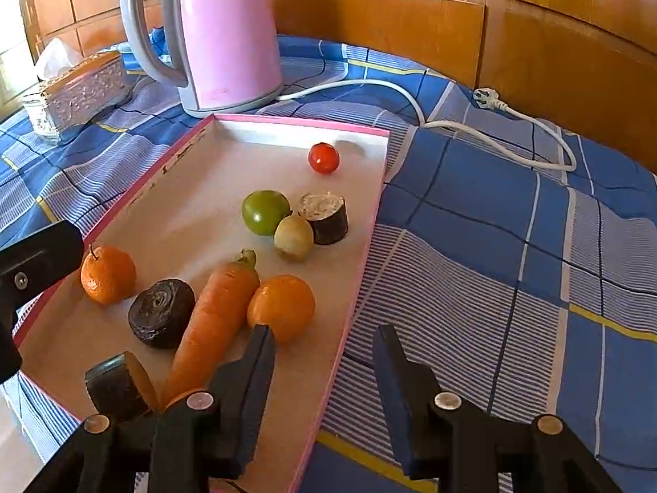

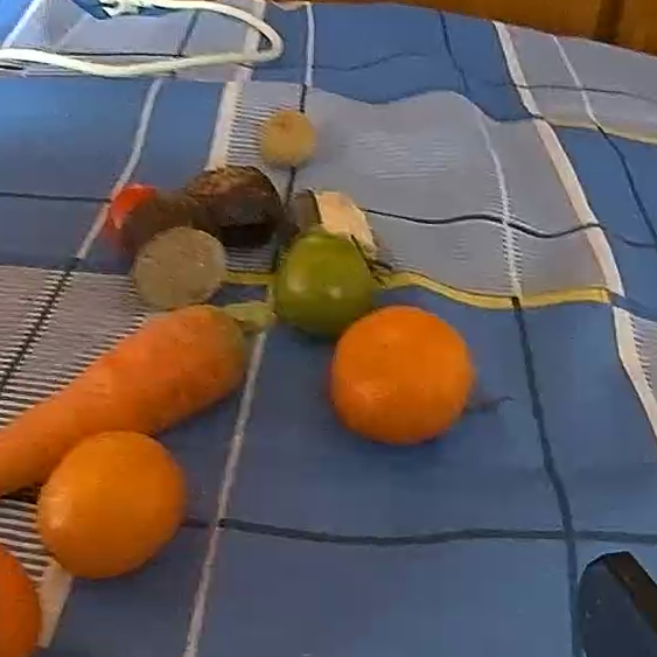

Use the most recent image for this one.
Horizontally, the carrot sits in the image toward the left.
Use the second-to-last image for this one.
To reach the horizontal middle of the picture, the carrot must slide right.
